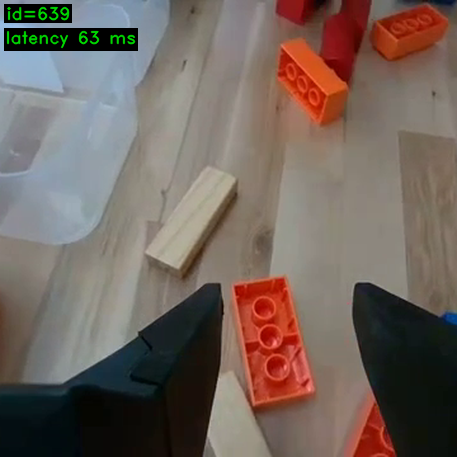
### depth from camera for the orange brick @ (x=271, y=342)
Maybe 0.223m.

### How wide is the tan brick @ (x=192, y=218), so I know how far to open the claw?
About 0.028m.

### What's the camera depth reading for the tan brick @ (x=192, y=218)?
That's 0.260m.

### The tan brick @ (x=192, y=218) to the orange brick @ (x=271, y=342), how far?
Straight line: 0.091m.

